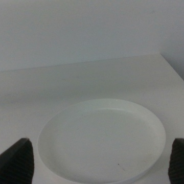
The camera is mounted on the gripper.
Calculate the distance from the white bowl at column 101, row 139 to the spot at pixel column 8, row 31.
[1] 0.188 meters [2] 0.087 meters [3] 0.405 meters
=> 3
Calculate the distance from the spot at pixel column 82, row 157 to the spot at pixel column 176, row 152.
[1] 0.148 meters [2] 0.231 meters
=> 2
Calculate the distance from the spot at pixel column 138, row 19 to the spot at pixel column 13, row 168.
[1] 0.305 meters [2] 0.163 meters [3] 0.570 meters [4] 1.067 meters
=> 3
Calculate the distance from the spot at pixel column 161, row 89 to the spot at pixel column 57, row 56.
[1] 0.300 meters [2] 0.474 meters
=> 1
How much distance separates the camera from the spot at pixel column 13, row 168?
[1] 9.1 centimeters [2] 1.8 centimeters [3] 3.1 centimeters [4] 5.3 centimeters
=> 1
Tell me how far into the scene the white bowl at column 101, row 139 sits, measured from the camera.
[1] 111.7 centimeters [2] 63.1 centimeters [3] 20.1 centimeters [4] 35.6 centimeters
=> 4
